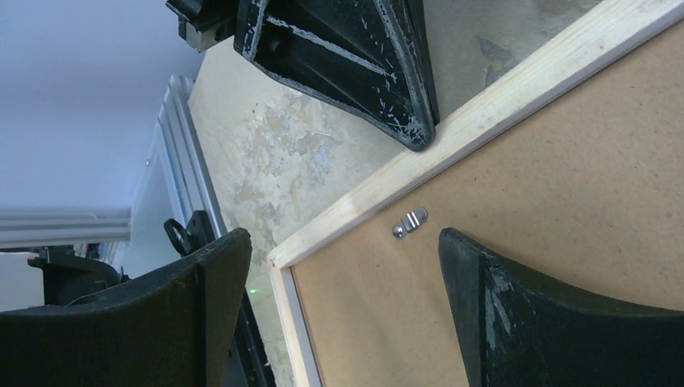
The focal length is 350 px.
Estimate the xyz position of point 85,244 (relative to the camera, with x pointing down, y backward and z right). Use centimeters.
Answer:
(7.4, -56.8, -43.1)

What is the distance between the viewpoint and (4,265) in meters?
0.22

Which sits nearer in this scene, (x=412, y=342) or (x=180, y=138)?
(x=412, y=342)

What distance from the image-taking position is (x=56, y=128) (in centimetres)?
43.4

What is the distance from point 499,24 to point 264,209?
210 millimetres

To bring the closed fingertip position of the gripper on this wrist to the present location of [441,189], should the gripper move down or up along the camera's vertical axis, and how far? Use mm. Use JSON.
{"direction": "up", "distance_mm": 20}

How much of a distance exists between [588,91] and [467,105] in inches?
1.58

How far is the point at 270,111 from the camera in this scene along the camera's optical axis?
0.28 meters

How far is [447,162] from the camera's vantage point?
0.15 m

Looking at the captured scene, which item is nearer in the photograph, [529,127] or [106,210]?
[529,127]

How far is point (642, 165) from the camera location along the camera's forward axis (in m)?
0.11

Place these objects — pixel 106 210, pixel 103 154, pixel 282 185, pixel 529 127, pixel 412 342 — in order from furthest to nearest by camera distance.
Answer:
pixel 106 210
pixel 103 154
pixel 282 185
pixel 412 342
pixel 529 127

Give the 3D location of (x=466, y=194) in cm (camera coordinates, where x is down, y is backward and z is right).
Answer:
(-0.2, -15.0, 5.1)

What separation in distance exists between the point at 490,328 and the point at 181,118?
43.8 centimetres

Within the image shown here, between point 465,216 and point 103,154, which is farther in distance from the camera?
point 103,154

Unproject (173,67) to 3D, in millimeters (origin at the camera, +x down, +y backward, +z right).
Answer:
(-167, -439, -222)

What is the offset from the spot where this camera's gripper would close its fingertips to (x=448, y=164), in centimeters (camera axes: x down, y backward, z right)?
(-3.0, -0.2, 4.5)

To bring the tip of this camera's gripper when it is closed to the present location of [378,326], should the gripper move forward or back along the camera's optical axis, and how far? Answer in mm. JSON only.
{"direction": "forward", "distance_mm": 33}

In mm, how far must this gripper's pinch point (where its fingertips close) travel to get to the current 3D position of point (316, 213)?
91

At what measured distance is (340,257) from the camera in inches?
8.13

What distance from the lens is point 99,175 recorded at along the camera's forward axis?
51.9 cm

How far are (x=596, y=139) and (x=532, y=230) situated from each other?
3.7cm

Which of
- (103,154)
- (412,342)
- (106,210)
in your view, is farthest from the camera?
(106,210)

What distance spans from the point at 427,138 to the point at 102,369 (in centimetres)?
12.6

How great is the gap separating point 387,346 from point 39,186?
1.839 feet

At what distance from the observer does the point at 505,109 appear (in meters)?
0.13

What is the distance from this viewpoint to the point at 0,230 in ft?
1.60
